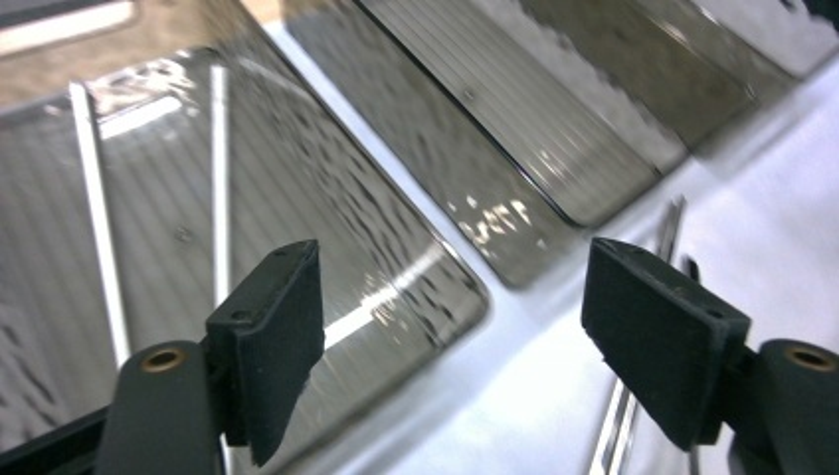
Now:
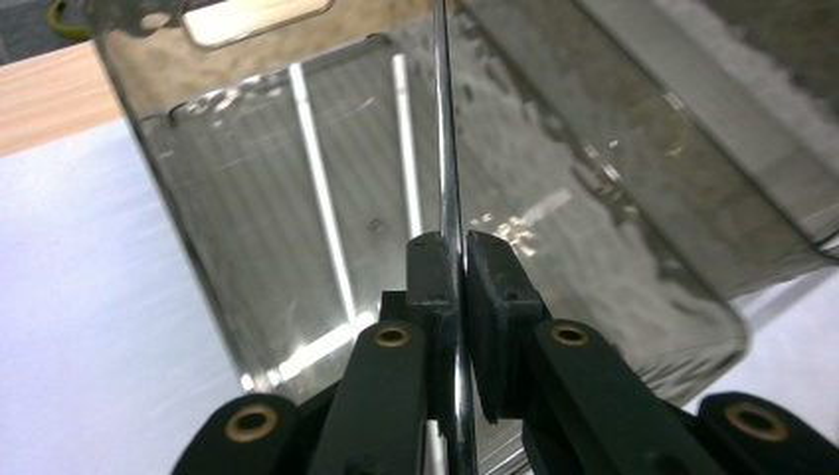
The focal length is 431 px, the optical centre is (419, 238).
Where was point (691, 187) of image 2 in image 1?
[472, 171]
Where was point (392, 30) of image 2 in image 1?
[213, 43]
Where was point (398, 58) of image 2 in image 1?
[218, 70]
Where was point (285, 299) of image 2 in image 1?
[72, 319]
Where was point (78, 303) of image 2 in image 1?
out of view
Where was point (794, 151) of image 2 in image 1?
[606, 139]
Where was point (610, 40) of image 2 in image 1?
[387, 38]
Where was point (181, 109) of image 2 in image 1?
out of view
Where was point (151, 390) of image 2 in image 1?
out of view
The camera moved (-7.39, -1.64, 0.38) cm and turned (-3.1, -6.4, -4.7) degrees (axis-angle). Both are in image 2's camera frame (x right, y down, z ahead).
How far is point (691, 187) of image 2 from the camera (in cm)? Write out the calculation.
Match in image 1: (472, 171)
Lens distortion: small
With the camera's turn undone = (472, 171) rotated by (3.1, 6.4, 4.7) degrees = (529, 152)
Shift in x = 529 − 691 = -162 px
Pixels from centre = 529 − 419 = 110 px
Depth = (focal length × move right − pixels from centre × move ahead) ÷ shift = (431 × (-7.39) − 110 × 0.38) ÷ (-162) = (-3185.09 − 41.8) ÷ (-162) = -3226.89 ÷ (-162) = 19.9 cm
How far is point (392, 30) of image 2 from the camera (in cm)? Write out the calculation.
Match in image 1: (213, 43)
Lens distortion: small
With the camera's turn undone = (213, 43) rotated by (3.1, 6.4, 4.7) degrees = (282, 9)
Shift in x = 282 − 392 = -110 px
Pixels from centre = 282 − 419 = -137 px
Depth = (focal length × move right − pixels from centre × move ahead) ÷ shift = (431 × (-7.39) − (-137) × 0.38) ÷ (-110) = (-3185.09 − (-52.06)) ÷ (-110) = -3133.03 ÷ (-110) = 28.5 cm
